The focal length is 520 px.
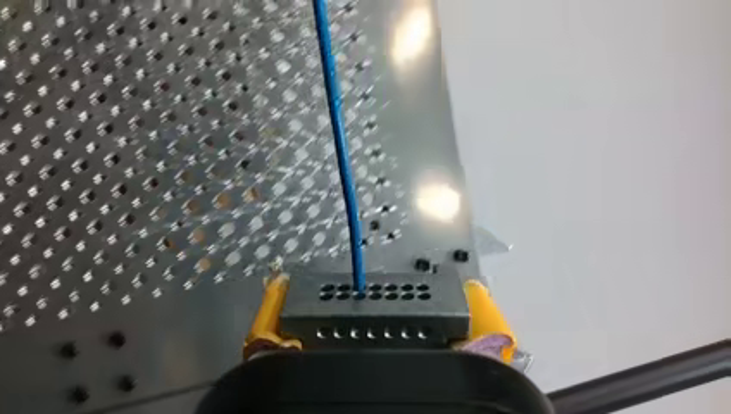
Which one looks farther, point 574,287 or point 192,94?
point 574,287

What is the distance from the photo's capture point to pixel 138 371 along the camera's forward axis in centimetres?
34.7

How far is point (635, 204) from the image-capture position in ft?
1.414

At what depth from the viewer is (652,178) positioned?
43.2 centimetres

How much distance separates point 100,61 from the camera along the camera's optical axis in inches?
13.14

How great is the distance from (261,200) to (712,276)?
0.388m

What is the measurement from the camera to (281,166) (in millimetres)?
356

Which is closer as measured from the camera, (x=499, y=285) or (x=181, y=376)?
(x=181, y=376)

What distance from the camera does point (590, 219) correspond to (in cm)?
42.5

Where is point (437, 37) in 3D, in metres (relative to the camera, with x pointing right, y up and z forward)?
(0.049, 0.131, 0.371)

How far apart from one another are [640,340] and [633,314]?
24 mm

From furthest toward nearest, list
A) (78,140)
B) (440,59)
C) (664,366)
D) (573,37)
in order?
(664,366) → (573,37) → (440,59) → (78,140)

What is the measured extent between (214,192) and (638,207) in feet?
1.108

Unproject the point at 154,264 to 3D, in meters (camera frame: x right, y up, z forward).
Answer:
(-0.143, -0.029, 0.348)

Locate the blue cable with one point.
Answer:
(340, 145)

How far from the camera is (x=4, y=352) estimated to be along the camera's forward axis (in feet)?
1.092

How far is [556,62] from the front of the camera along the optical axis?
0.409m

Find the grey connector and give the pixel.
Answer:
(374,318)

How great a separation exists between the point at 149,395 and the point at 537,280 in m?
0.300
